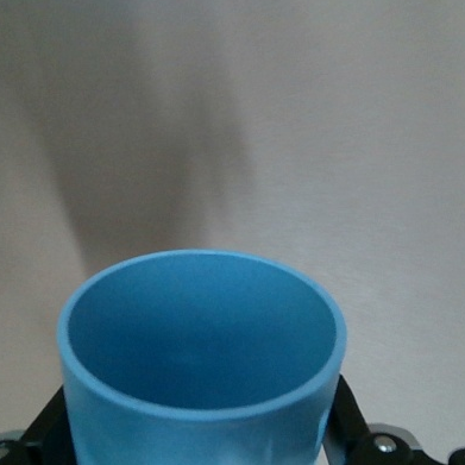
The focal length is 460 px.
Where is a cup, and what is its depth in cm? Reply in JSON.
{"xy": [202, 356], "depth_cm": 16.2}
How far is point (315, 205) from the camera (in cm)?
25.9
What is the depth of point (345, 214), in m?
0.260
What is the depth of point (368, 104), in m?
0.243
